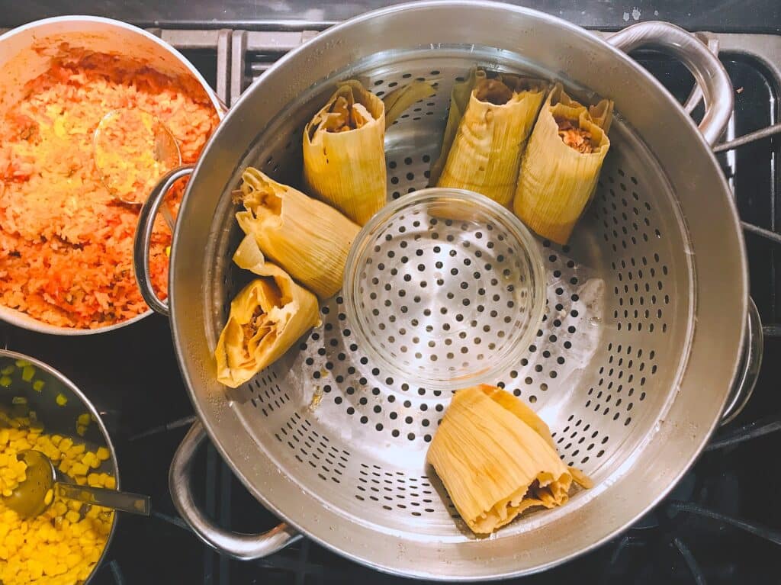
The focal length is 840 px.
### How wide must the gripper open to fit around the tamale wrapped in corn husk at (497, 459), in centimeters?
7.7 cm

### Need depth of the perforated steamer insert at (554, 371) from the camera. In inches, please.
23.7 in

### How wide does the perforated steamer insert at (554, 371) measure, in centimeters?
33.3 cm

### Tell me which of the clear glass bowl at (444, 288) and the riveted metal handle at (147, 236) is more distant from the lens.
The clear glass bowl

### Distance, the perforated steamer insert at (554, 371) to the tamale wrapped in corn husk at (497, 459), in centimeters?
9.6 cm

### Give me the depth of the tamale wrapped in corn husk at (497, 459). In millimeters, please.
537 mm

